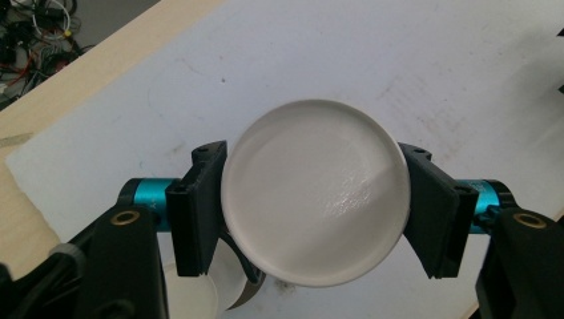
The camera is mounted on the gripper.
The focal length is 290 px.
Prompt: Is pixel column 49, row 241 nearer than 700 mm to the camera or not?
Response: yep

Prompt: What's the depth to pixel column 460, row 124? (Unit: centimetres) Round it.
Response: 38 cm

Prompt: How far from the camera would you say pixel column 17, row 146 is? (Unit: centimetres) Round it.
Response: 36 cm

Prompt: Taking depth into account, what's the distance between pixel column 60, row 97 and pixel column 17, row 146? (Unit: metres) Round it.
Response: 0.08 m

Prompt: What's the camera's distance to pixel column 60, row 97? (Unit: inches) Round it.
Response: 15 in

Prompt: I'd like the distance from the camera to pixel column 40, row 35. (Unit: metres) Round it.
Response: 1.06 m

